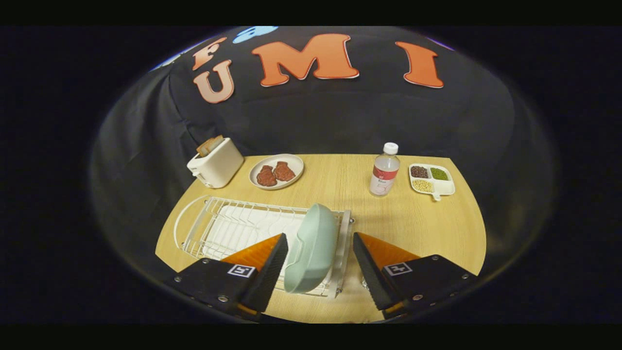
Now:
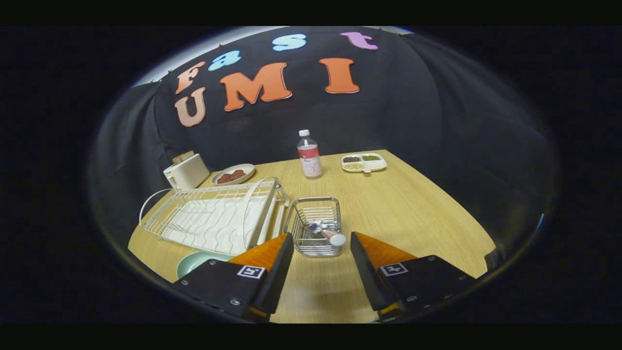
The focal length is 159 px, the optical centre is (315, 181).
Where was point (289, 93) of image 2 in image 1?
[355, 72]
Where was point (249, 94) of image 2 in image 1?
[296, 68]
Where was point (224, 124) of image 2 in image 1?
[261, 101]
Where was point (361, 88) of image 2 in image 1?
[445, 84]
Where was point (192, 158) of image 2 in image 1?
[221, 146]
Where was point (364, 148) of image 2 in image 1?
[431, 153]
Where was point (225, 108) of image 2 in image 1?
[262, 83]
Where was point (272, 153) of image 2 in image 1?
[324, 141]
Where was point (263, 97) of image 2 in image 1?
[317, 73]
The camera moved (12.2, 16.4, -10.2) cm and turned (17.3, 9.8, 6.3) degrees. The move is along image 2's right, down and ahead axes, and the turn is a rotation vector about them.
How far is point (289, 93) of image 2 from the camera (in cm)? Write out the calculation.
Match in image 1: (355, 72)
Lens distortion: too large to triangulate
Estimated depth ≈ 56.2 cm
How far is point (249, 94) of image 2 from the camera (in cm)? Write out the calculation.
Match in image 1: (296, 68)
Lens distortion: too large to triangulate
Estimated depth ≈ 55.6 cm
